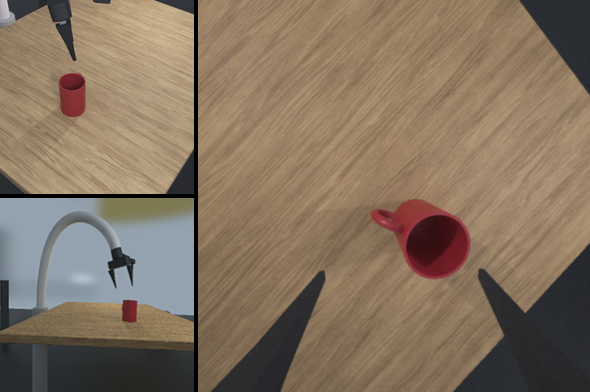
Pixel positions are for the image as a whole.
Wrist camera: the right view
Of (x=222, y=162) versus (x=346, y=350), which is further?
(x=346, y=350)

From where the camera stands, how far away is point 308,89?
0.266 metres

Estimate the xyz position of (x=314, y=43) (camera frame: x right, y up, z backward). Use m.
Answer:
(-0.102, 0.196, -0.260)

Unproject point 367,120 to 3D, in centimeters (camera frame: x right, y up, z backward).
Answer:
(-3.7, 10.5, -27.8)

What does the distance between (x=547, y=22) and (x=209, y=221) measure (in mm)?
1622

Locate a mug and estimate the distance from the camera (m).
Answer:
(428,238), 0.304 m

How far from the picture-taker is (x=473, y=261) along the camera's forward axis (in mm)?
322

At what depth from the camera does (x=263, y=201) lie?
0.275 meters

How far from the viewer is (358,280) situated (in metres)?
0.303

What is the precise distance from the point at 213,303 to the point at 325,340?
0.539 ft

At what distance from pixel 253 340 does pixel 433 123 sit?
0.406 metres

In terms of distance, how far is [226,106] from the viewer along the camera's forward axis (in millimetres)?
257

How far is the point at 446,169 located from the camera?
29.9cm

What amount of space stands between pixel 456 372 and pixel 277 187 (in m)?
0.411

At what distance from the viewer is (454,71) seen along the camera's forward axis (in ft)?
0.934

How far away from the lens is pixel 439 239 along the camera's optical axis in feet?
0.915

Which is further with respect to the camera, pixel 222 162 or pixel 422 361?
pixel 422 361
